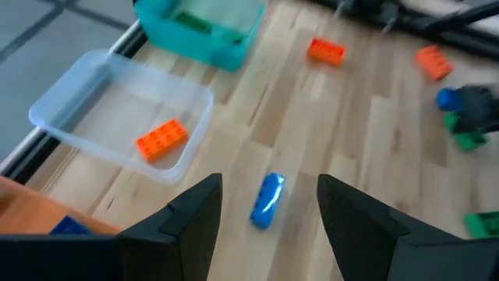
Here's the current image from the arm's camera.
Pushing a blind up over this picture from the bottom, which disappears first: the green block near (470, 140) or the blue block near (273, 184)? Answer: the blue block
Seen from the camera, does reaching the blue block near (273, 184) from its right put the hand between the green block near (470, 140) and the blue block near (273, 184)? Answer: yes
Suppose the frame gets spun around a half turn. Would the green block near (470, 140) then be to the left or right of the blue block near (273, 184)? Answer: left
